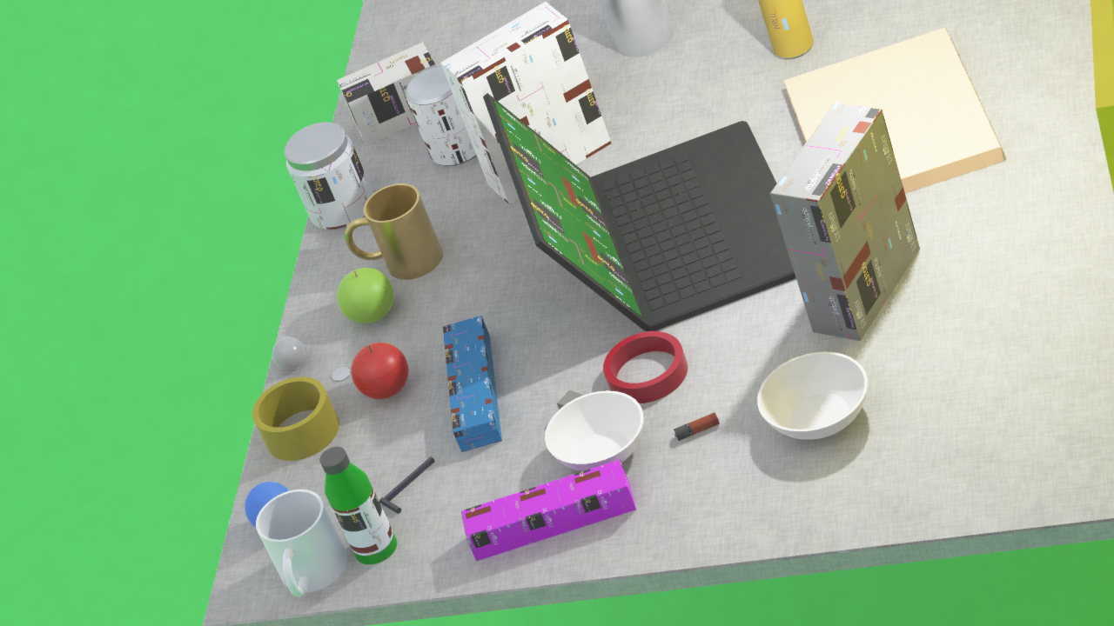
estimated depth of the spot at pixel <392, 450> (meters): 3.4
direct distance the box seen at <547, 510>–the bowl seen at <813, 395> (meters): 0.3
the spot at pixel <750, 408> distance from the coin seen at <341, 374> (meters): 0.5
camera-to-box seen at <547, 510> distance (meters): 3.2
